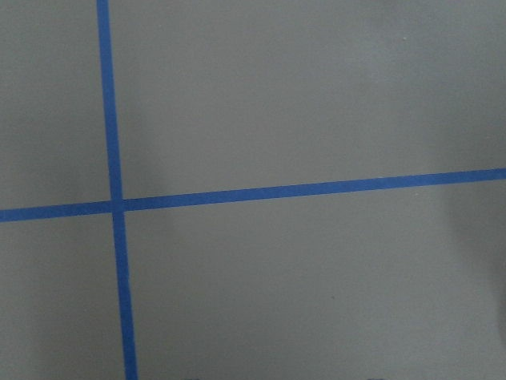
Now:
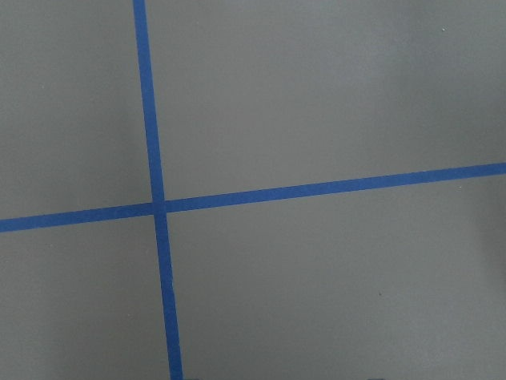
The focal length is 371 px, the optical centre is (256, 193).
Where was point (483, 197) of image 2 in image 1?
[438, 204]
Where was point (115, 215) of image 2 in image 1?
[74, 212]
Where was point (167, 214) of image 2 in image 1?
[125, 213]
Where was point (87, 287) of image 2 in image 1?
[44, 282]
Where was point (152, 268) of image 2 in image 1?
[109, 266]
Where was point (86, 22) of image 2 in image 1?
[51, 21]
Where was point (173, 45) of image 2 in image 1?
[136, 46]
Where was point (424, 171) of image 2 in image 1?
[380, 177]
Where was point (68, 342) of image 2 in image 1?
[24, 335]
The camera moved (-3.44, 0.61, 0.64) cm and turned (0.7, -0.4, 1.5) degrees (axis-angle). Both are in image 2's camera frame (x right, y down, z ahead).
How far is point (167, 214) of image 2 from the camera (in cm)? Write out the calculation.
Same point in image 1: (125, 213)
Lens distortion: small
Corrected for the turn = (125, 213) rotated by (-0.7, 0.4, -1.5) degrees = (128, 221)
Shift in x = 128 - 167 = -39 px
Pixels from centre = 128 - 256 = -128 px
Depth = (focal length · move right - pixels from centre · move ahead) / shift = (371 · (-3.44) - (-128) · 0.64) / (-39) = (-1276.24 - (-81.92)) / (-39) = -1194.32 / (-39) = 30.6 cm
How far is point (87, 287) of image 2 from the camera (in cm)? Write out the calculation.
Same point in image 1: (44, 282)
Lens distortion: small
Corrected for the turn = (44, 282) rotated by (-0.7, 0.4, -1.5) degrees = (49, 292)
Shift in x = 49 - 87 = -38 px
Pixels from centre = 49 - 256 = -207 px
Depth = (focal length · move right - pixels from centre · move ahead) / shift = (371 · (-3.44) - (-207) · 0.64) / (-38) = (-1276.24 - (-132.48)) / (-38) = -1143.76 / (-38) = 30.1 cm
